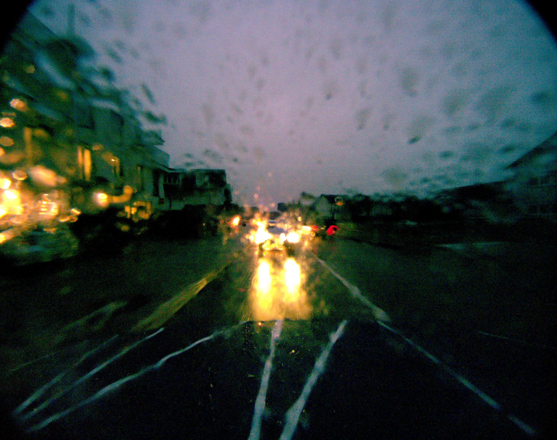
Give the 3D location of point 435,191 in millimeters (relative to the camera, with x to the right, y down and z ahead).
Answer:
(36032, -7086, 45218)

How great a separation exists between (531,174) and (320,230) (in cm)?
2325

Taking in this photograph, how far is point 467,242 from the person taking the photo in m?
9.16

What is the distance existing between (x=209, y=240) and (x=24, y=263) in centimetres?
983

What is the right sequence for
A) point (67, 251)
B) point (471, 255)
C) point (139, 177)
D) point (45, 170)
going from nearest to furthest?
point (67, 251) < point (471, 255) < point (45, 170) < point (139, 177)

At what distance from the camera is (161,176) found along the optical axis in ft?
65.9

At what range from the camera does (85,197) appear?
38.0 ft

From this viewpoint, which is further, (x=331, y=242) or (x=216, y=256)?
(x=331, y=242)

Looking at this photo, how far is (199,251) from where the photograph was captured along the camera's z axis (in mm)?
9764

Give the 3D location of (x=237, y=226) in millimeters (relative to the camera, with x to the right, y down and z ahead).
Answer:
(-6266, 616, 29371)

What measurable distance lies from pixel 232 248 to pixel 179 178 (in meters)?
24.8

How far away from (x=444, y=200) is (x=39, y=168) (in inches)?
2097

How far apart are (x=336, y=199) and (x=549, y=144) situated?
1687 inches

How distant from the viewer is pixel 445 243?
9.03 metres

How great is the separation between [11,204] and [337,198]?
59563 millimetres

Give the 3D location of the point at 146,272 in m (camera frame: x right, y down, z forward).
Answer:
(-4.05, 1.54, 5.97)

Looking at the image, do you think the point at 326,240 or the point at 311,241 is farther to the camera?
the point at 311,241

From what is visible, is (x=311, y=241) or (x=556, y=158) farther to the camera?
(x=556, y=158)

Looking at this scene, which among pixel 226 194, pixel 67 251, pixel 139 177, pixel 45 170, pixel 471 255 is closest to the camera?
pixel 67 251

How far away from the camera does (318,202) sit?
6817cm

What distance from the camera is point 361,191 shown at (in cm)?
5490

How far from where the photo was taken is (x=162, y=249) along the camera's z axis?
999 cm

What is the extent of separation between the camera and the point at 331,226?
13906mm
